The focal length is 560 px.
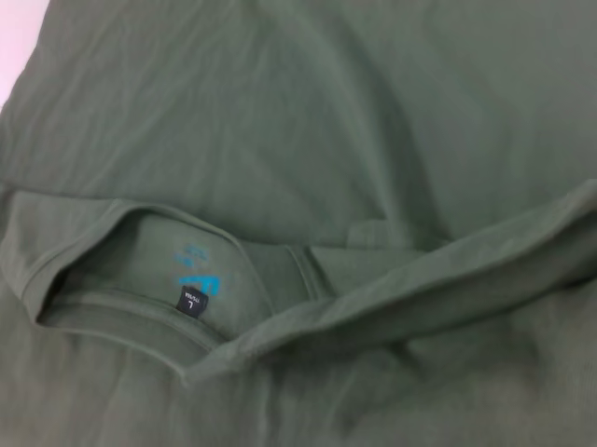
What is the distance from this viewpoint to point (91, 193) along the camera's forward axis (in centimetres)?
39.6

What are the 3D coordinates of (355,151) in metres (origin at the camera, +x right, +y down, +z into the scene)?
(0.028, -0.041, 0.309)

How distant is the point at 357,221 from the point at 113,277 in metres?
0.16

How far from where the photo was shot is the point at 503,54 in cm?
29.5

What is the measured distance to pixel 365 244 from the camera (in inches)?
11.00

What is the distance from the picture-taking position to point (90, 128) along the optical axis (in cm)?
43.4

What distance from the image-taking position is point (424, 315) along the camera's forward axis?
0.25m

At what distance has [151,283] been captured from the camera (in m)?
0.33

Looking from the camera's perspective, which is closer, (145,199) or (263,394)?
(263,394)

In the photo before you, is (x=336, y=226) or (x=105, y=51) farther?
(x=105, y=51)

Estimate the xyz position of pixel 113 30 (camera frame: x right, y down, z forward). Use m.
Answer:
(-0.162, -0.166, 0.484)

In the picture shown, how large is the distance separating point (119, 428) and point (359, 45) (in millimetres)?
255

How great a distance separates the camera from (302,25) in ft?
1.24

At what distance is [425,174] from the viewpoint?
0.922 ft

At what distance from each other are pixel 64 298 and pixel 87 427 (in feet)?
0.29

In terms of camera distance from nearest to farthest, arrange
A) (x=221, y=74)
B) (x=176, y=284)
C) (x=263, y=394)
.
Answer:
(x=263, y=394), (x=176, y=284), (x=221, y=74)

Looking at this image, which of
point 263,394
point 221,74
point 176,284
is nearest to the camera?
point 263,394

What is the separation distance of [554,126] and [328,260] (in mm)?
123

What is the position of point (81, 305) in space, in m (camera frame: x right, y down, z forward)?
(-0.136, 0.049, 0.348)

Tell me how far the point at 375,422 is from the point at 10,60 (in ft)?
1.71

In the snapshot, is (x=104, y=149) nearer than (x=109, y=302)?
No

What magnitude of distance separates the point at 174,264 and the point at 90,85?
0.21 m

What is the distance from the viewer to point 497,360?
232mm
